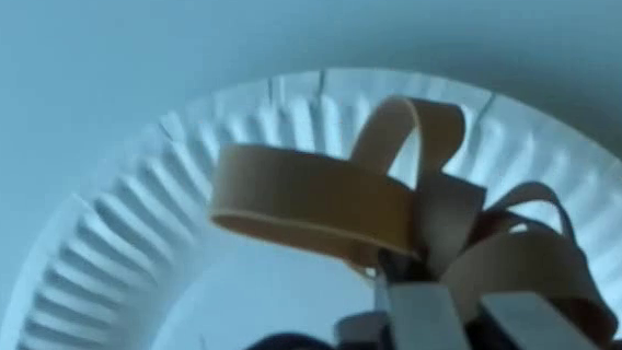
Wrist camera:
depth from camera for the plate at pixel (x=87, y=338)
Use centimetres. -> about 24.8 cm
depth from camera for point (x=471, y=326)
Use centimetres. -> about 13.9 cm
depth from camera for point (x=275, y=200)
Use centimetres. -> about 15.2 cm
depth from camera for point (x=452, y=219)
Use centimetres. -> about 16.0 cm
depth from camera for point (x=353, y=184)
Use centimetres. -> about 15.6 cm
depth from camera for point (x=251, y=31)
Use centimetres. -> about 24.7 cm
